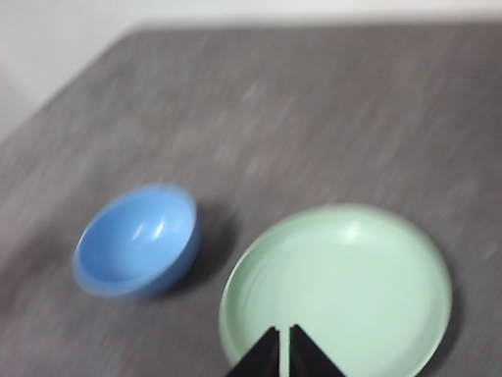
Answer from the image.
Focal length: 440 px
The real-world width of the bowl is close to 135 mm.
